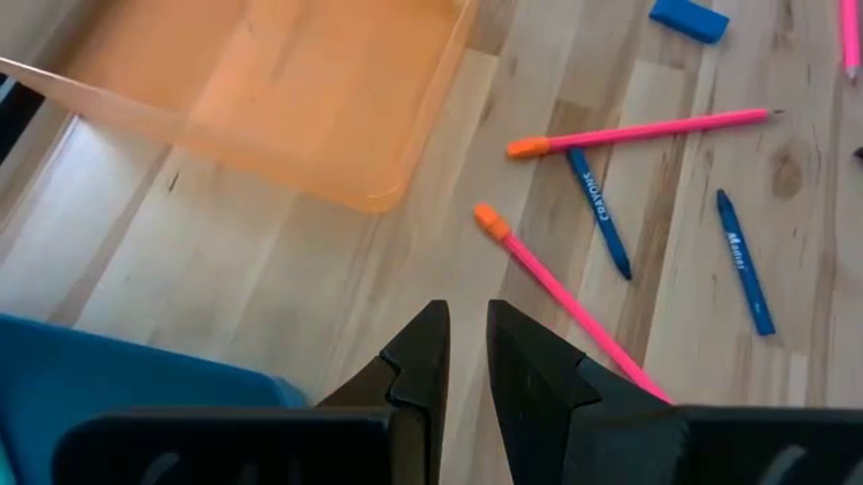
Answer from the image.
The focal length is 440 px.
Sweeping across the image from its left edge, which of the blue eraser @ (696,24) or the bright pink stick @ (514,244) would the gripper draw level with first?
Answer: The bright pink stick
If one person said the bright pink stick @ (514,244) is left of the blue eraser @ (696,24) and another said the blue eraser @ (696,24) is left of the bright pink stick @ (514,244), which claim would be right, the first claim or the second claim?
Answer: The first claim
